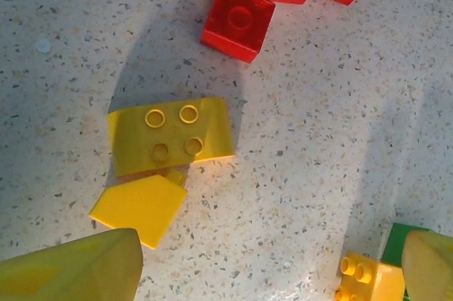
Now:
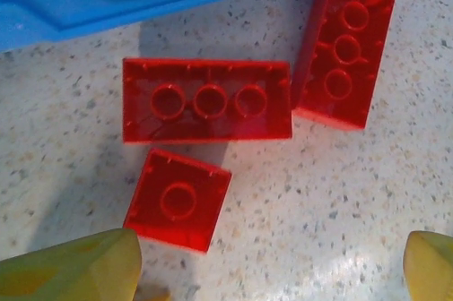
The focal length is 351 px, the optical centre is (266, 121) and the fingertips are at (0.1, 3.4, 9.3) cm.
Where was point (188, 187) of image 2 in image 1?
[246, 10]
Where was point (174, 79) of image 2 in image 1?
out of view
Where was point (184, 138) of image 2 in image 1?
out of view
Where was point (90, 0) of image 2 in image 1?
out of view
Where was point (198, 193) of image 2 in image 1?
[253, 15]
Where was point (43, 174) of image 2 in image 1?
[140, 7]
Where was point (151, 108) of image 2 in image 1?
out of view
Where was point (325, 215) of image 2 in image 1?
[335, 65]
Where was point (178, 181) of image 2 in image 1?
[240, 5]
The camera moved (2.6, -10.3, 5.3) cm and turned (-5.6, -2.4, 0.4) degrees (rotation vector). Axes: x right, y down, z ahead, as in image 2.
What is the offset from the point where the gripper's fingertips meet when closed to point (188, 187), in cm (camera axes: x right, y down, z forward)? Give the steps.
Same point in image 1: (246, 10)
Lens distortion: small
Corrected for the turn = (246, 10) rotated by (5.6, 2.4, -0.4) degrees = (259, -29)
Shift in y = -29 − 187 = -216 px
Pixels from centre = -29 − 121 = -150 px
Depth = (focal length × move down − pixels from centre × move ahead) / shift = (351 × (-10.3) − (-150) × 5.3) / (-216) = (-3615.3 − (-795)) / (-216) = -2820.3 / (-216) = 13.1 cm
Right of the camera = (x − centre x) × depth / focal length = (188 − 266) × 13.1 / 351 = -2.9 cm
Down from the camera = (y − centre y) × depth / focal length = (187 − 121) × 13.1 / 351 = 2.5 cm
From the fingertips = (right, down, depth) − fingertips = (-2.9, 2.5, 13.1) − (0.1, 3.4, 9.3) = (-3.0, -0.9, 3.8) cm
If I closed now, would that point be between the fingertips? no
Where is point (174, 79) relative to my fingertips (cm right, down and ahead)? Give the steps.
Same point in image 1: out of view, so can't triangulate
Depth ≈ 13.2 cm
Right of the camera = (x − centre x) × depth / focal length = (174 − 266) × 13.2 / 351 = -3.5 cm
Down from the camera = (y − centre y) × depth / focal length = (79 − 121) × 13.2 / 351 = -1.6 cm
From the fingertips = (right, down, depth) − fingertips = (-3.5, -1.6, 13.2) − (0.1, 3.4, 9.3) = (-3.6, -5.0, 3.9) cm
If I closed now, would that point be between the fingertips? no
